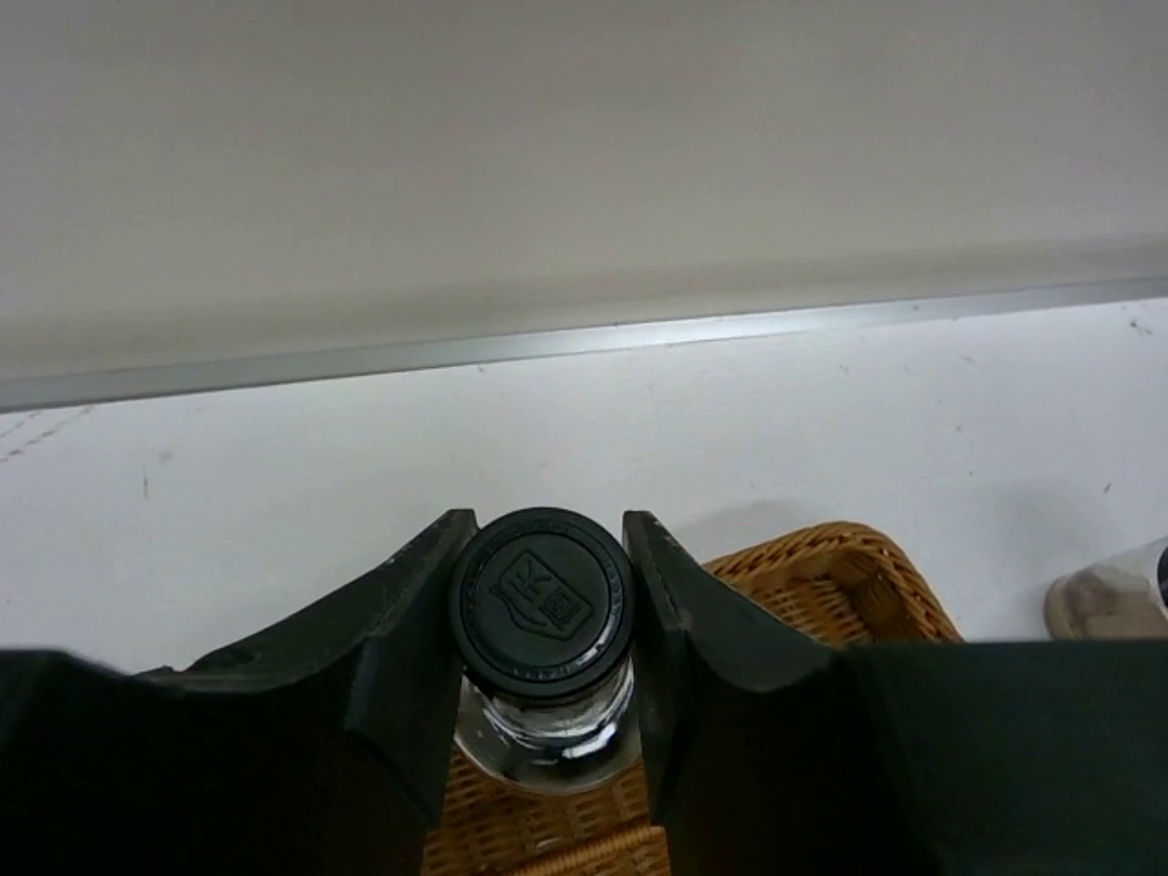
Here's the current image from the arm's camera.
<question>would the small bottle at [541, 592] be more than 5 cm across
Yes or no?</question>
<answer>No.</answer>
